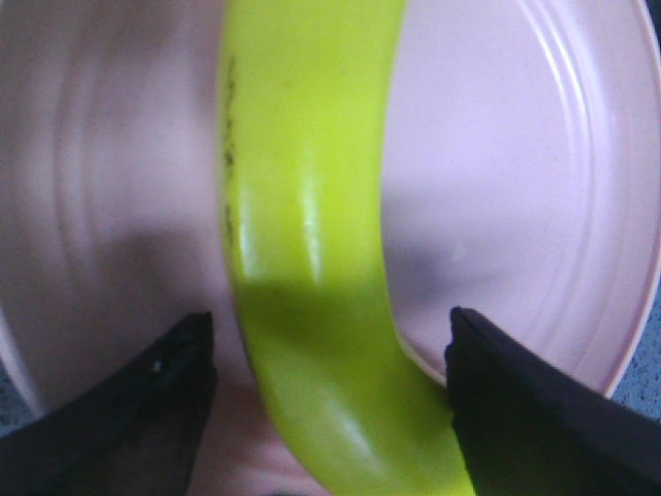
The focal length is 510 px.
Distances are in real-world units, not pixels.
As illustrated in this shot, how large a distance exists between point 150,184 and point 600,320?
6.28 inches

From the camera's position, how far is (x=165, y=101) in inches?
4.59

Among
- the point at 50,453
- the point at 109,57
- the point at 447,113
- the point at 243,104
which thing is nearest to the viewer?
the point at 50,453

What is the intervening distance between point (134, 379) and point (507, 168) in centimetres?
12.8

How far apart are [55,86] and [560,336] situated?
0.559 feet

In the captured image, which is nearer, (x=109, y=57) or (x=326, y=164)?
(x=326, y=164)

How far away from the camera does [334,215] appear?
0.095m

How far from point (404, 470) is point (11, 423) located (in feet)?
0.284

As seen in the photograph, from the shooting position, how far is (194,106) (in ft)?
0.390

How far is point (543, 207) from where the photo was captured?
17.3cm

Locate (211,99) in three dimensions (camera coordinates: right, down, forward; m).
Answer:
(-0.028, -0.030, 0.121)

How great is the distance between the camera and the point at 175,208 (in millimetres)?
119

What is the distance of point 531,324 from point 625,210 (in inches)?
2.12

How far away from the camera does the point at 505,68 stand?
6.30 inches

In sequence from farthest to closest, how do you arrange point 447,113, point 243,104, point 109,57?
point 447,113 → point 109,57 → point 243,104

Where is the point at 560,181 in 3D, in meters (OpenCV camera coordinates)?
(0.078, -0.016, 0.174)

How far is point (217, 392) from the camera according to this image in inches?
5.06

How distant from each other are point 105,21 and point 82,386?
82 mm

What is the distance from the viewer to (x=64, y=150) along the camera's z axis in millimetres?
113

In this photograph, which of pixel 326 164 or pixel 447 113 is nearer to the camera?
pixel 326 164

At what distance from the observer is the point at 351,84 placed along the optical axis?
9.4cm

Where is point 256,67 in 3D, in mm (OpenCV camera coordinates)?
(-13, -28, 90)

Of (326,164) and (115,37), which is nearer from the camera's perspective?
(326,164)
